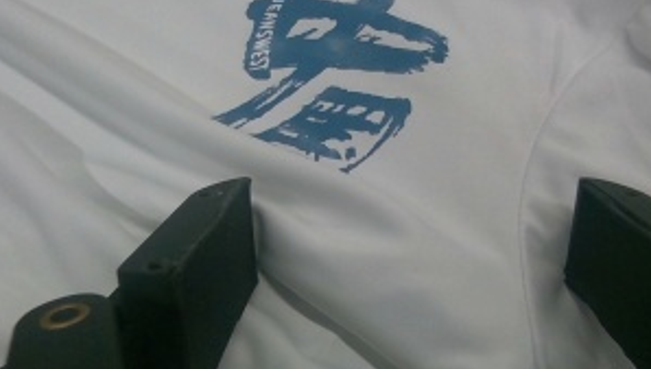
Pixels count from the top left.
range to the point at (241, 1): 6 in
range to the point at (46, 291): 4 in
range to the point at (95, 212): 4 in
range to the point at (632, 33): 5 in
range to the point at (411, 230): 4 in
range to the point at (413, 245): 4 in
